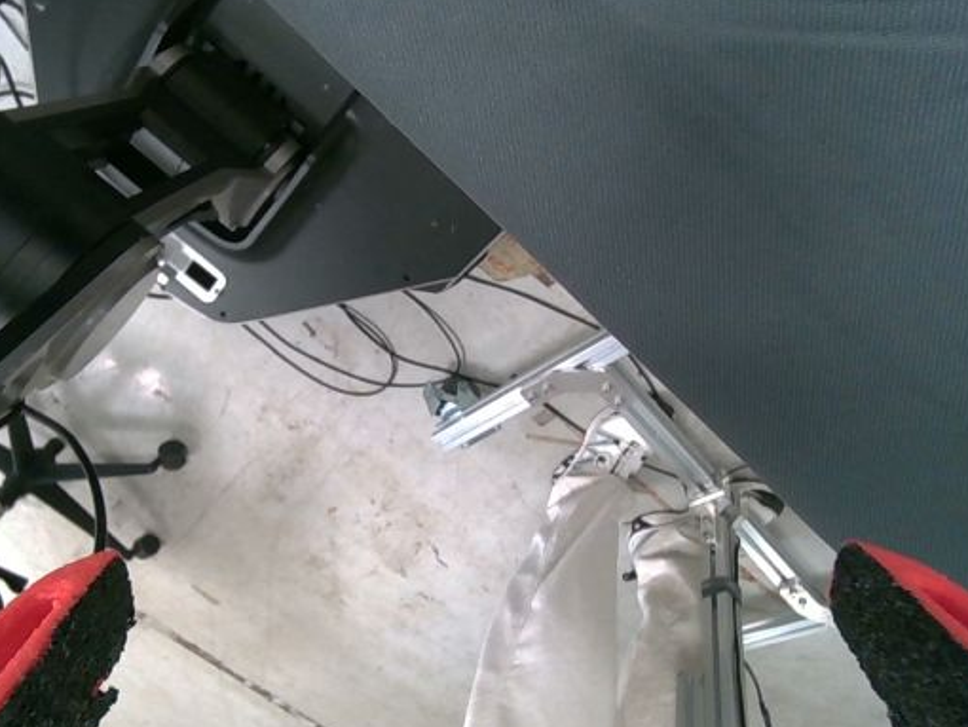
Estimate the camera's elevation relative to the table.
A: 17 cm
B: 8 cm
A

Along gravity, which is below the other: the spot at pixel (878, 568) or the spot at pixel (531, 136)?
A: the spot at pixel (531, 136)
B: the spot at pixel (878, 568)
A

